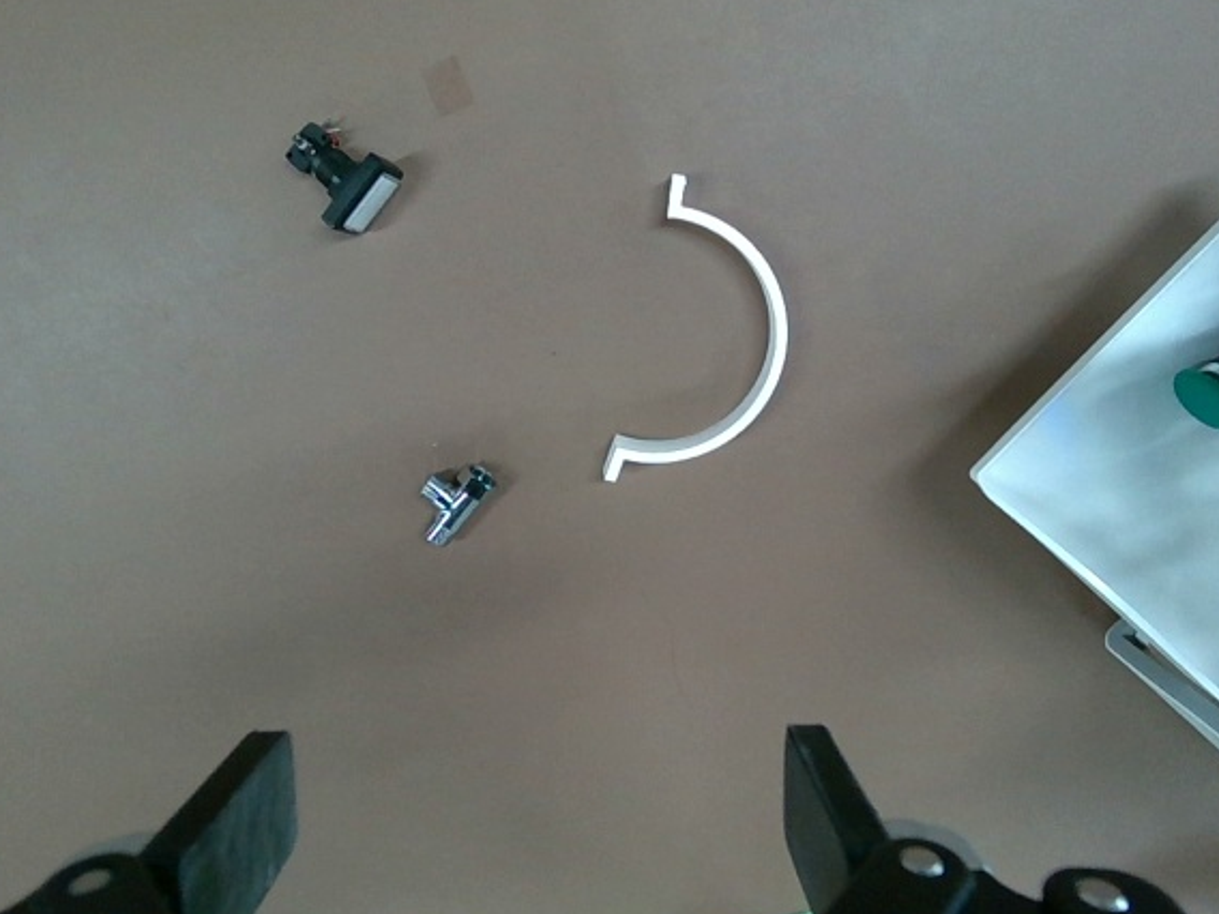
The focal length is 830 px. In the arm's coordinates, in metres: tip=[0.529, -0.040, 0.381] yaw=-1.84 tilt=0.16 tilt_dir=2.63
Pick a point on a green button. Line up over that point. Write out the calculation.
Green button: pixel (1202, 391)
Going straight down, the gripper lands at: (603, 385)
Offset right in the picture ≈ 0.322 m
Offset up in the picture ≈ 0.010 m
Picture right, in the arm's axes = (cos(yaw), sin(yaw)) = (cos(-1.84), sin(-1.84)) = (-0.266, -0.964)
Picture up, in the arm's axes = (-sin(yaw), cos(yaw)) = (0.964, -0.266)
Move = offset right * picture right + offset up * picture up = 0.322 * (-0.266, -0.964) + 0.010 * (0.964, -0.266) = (-0.076, -0.313) m
New position = tip + move = (0.529, -0.040) + (-0.076, -0.313) = (0.453, -0.353) m
Distance to move = sqrt((-0.076)^2 + (-0.313)^2) = 0.322 m
Already lined up (within 0.02 m)? 0.322 >= 0.02, so no
